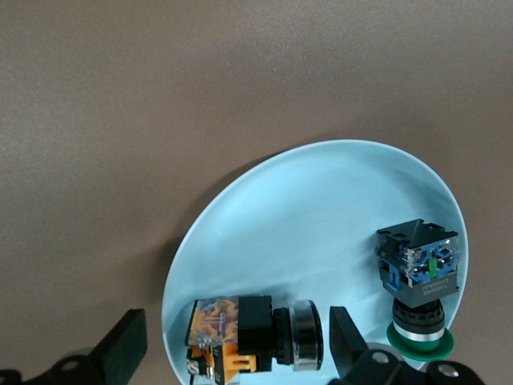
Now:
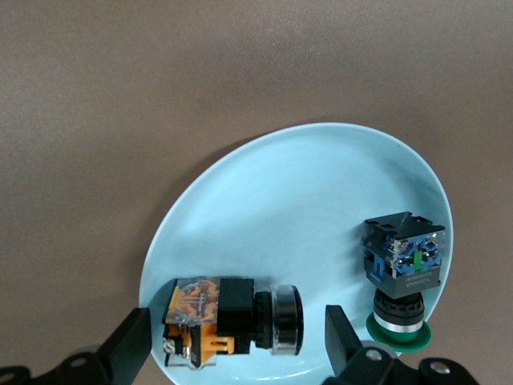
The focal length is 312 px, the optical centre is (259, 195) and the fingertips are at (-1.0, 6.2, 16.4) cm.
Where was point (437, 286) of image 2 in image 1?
[455, 292]
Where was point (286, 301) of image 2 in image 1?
[304, 317]
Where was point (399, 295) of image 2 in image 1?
[417, 304]
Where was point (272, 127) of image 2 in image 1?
[279, 148]
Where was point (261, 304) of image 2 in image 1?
[280, 320]
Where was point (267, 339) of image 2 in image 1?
[288, 355]
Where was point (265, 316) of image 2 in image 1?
[285, 332]
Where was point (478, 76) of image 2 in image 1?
[478, 81]
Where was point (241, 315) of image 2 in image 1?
[261, 333]
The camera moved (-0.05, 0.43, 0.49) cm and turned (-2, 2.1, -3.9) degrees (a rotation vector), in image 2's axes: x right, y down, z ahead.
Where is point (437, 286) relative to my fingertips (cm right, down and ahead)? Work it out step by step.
In image 1: (455, 292)
Lens distortion: small
Without the rotation = (455, 292) rotated by (2, -2.1, 3.9) degrees = (431, 291)
Parallax in x = 431 − 437 = -6 px, too small to triangulate
Estimated depth ≈ 18.3 cm
Right of the camera ≈ 10.6 cm
Down from the camera ≈ 5.4 cm
From the fingertips = (right, down, depth) − fingertips = (10.6, 5.4, 18.3) − (-1.0, 6.2, 16.4) = (11.6, -0.8, 1.9) cm
Between the fingers? no
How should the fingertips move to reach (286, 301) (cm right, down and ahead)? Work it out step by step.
In image 1: (304, 317)
Lens distortion: small
Without the rotation = (304, 317) rotated by (2, -2.1, 3.9) degrees = (284, 306)
Parallax in y = 306 − 301 = 5 px, too small to triangulate
Estimated depth ≈ 15.3 cm
Right of the camera = (x − centre x) × depth / focal length = (286 − 259) × 15.3 / 312 = 1.3 cm
Down from the camera = (y − centre y) × depth / focal length = (301 − 195) × 15.3 / 312 = 5.2 cm
From the fingertips = (right, down, depth) − fingertips = (1.3, 5.2, 15.3) − (-1.0, 6.2, 16.4) = (2.3, -1.0, -1.1) cm
Between the fingers? maybe
